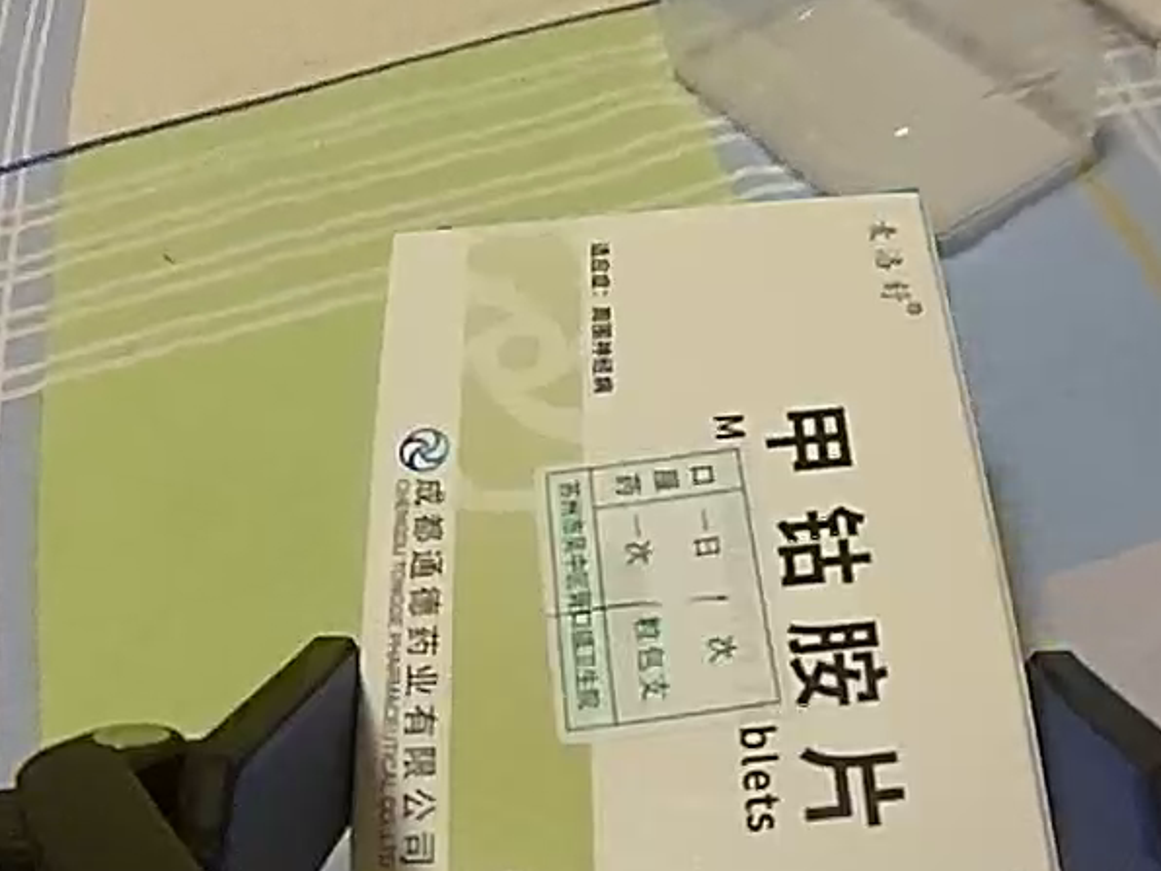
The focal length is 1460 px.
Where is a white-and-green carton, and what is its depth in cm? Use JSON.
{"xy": [706, 795], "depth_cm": 13.5}
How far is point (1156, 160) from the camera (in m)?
0.289
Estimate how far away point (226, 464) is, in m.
0.259
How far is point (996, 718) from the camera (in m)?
0.139
